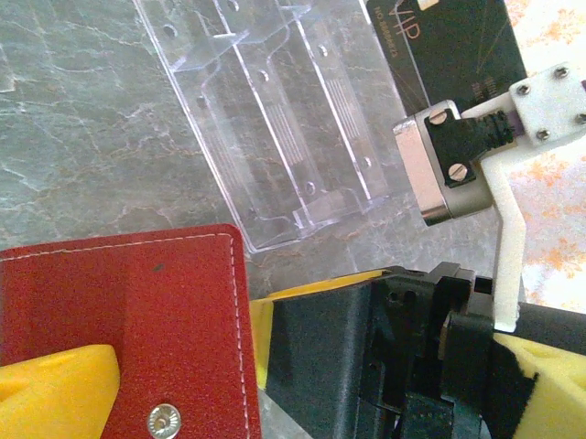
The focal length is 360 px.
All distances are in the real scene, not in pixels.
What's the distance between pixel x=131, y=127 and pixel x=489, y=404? ~6.3 in.
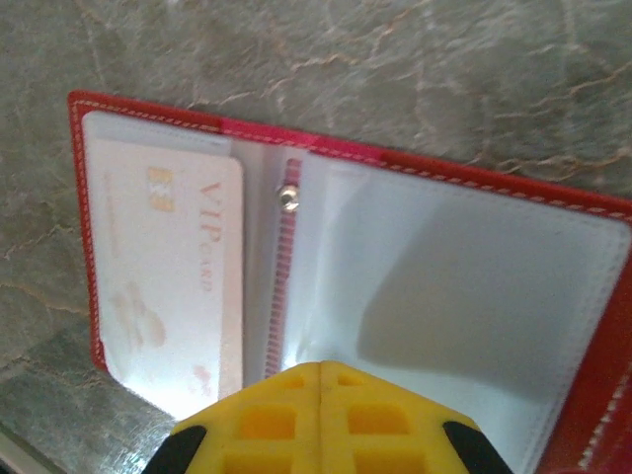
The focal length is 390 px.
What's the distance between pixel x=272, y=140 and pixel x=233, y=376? ~2.9 in.
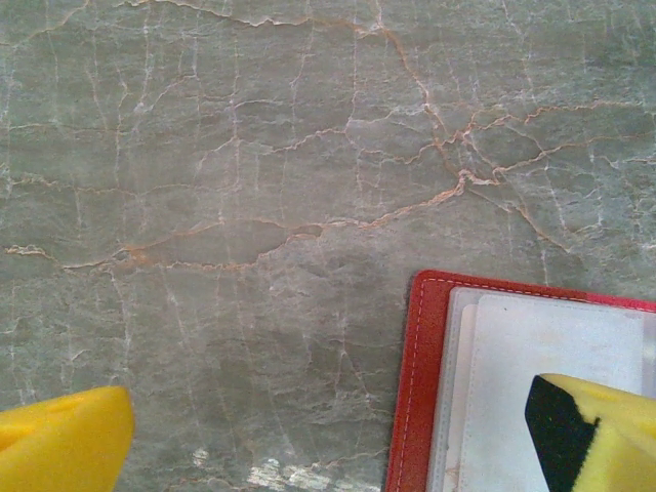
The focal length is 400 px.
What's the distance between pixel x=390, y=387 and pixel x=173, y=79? ~5.5 in.
